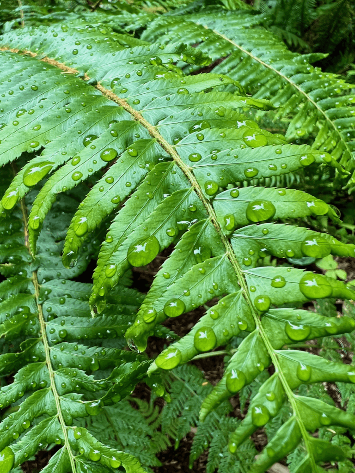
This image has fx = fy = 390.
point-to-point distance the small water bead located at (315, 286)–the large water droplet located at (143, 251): 4.8 cm.
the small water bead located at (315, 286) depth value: 10.1 cm.
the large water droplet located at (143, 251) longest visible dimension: 1.1 cm.
